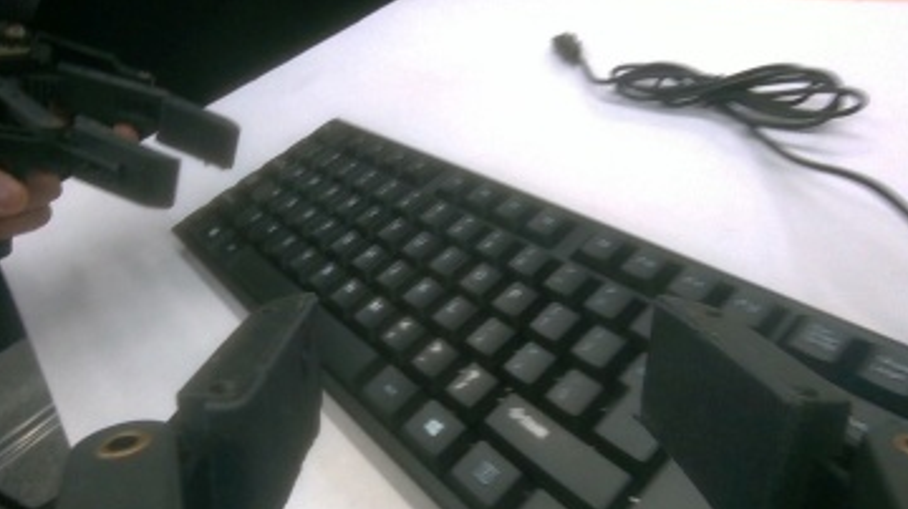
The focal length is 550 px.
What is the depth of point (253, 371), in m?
0.074
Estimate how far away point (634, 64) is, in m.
0.335
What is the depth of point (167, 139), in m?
0.280
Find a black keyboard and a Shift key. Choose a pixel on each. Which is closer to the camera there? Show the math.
Black keyboard: pixel (488, 293), depth ~ 21.5 cm
Shift key: pixel (568, 462), depth ~ 16.1 cm
Compare the depths: 16.1 < 21.5
Closer to the camera: Shift key
